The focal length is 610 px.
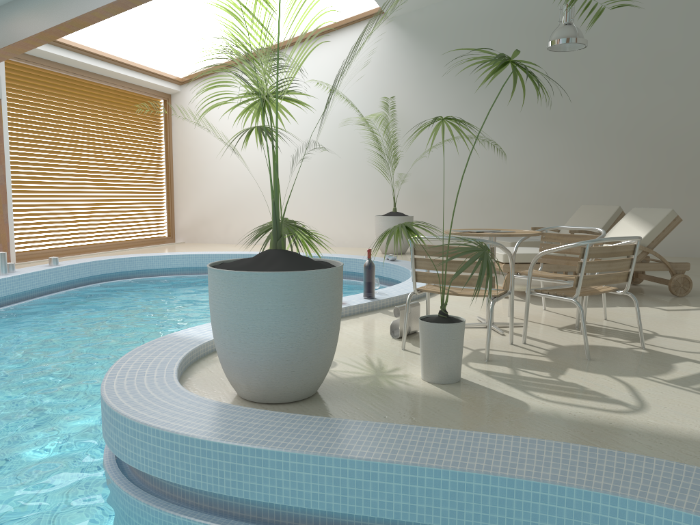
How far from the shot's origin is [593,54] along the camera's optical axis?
9.98 m

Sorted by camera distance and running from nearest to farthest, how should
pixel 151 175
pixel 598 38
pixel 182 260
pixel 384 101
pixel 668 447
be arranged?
pixel 668 447
pixel 182 260
pixel 598 38
pixel 384 101
pixel 151 175

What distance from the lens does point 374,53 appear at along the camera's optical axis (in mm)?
11020

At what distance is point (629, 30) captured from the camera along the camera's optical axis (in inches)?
386

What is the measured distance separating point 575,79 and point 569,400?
8522mm

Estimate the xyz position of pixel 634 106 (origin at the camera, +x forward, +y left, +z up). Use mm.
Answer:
(9892, -4646, 2538)

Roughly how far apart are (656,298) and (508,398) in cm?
367

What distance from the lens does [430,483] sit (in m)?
2.03

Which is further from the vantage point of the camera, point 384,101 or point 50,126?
point 384,101

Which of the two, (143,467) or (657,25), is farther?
(657,25)

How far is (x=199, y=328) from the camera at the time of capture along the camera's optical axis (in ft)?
13.5

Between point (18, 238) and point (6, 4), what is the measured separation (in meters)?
3.36

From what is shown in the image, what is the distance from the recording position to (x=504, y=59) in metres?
2.82

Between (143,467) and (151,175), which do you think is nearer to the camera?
(143,467)

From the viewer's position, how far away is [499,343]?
13.3 feet

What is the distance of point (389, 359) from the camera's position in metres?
3.63

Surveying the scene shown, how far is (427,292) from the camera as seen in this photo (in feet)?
14.0

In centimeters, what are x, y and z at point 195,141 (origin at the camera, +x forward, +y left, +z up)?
(1224, 313, 244)

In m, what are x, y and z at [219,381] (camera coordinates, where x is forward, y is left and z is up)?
(3.20, 0.69, -0.63)

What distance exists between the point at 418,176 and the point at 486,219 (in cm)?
145

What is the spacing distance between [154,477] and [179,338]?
1.36m

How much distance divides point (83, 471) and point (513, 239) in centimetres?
597

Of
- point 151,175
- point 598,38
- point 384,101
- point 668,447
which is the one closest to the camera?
point 668,447
